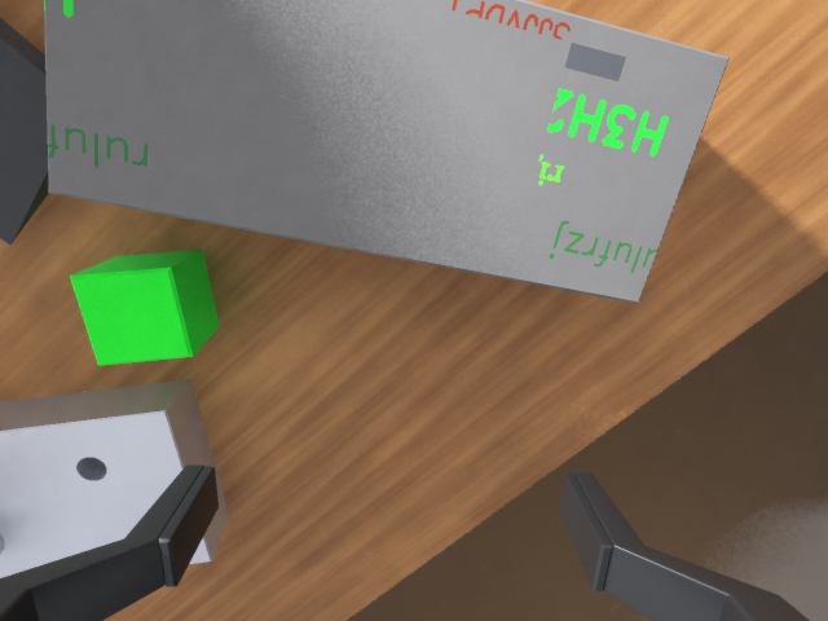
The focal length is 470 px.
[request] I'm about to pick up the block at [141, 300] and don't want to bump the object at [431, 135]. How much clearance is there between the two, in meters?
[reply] 0.019 metres.
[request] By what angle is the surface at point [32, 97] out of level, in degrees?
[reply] 15°.
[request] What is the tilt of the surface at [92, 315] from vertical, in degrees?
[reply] 89°.
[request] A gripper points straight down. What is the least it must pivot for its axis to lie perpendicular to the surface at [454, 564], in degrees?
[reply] 90°.
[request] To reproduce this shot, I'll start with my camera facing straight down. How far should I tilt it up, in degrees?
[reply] 19°.
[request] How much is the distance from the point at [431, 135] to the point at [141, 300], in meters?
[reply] 0.101 metres.
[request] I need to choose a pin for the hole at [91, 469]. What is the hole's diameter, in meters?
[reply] 0.010 metres.
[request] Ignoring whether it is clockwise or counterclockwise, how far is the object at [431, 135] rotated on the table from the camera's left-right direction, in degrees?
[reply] 12°.
